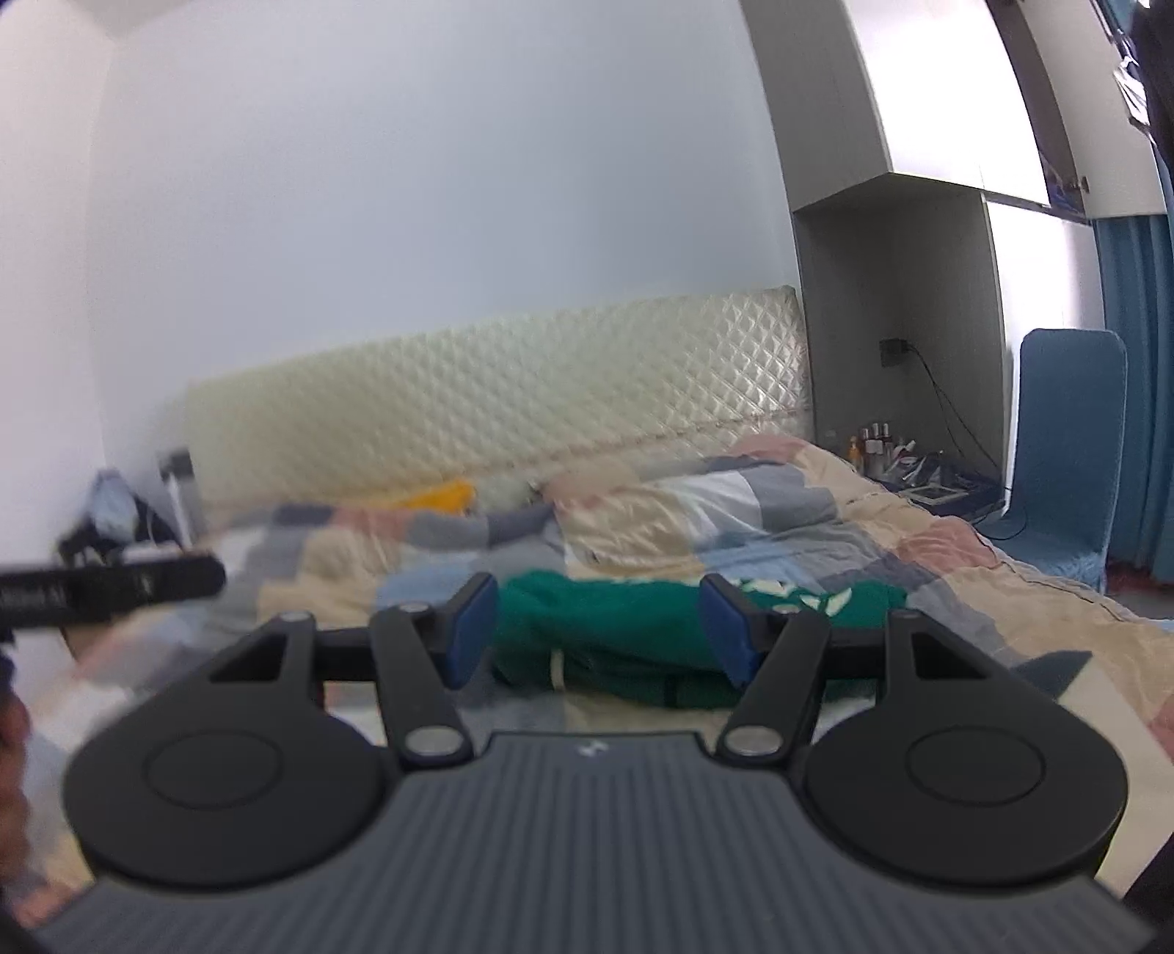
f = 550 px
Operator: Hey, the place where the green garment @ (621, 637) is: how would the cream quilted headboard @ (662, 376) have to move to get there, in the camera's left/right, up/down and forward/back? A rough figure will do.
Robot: Left 15 cm, down 40 cm, back 91 cm
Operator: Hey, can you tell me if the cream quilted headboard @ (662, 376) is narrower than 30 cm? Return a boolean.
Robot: False
